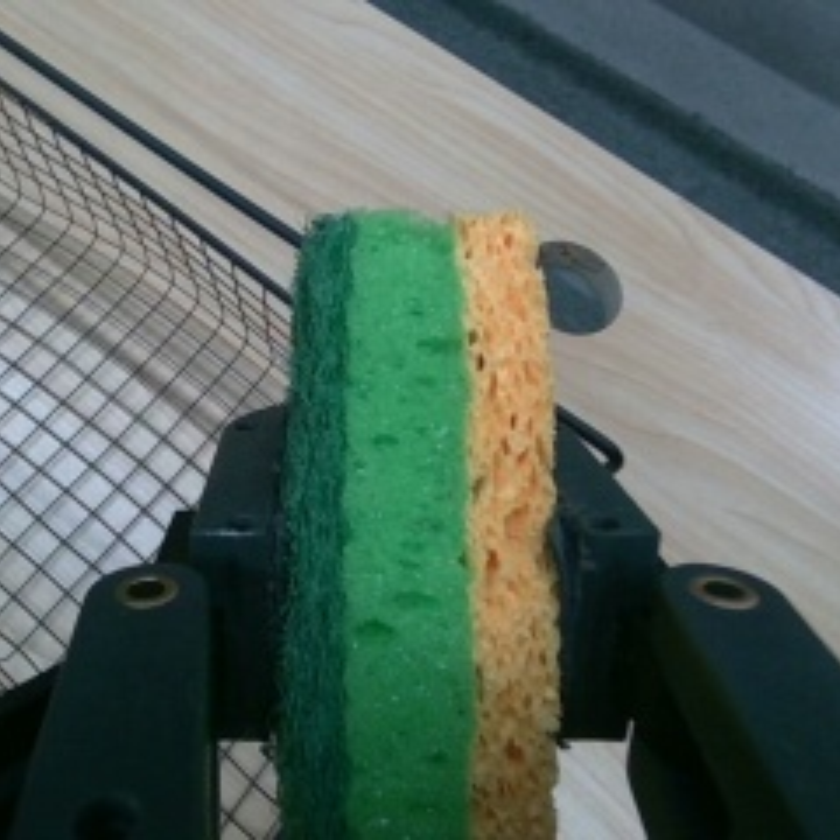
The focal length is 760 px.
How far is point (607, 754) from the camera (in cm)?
26.4
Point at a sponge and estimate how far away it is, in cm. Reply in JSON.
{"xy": [418, 621], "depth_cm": 7.0}
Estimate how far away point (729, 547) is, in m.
0.30
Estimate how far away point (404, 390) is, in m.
0.08
